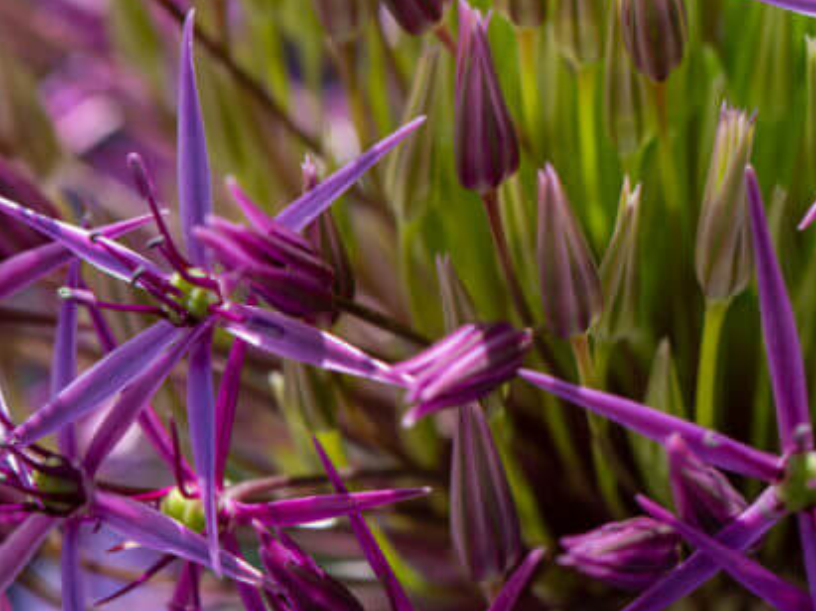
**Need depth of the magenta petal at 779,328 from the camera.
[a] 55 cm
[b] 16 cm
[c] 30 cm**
b

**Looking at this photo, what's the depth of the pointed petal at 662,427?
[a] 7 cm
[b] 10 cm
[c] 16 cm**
c

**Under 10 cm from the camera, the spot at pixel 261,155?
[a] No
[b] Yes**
a

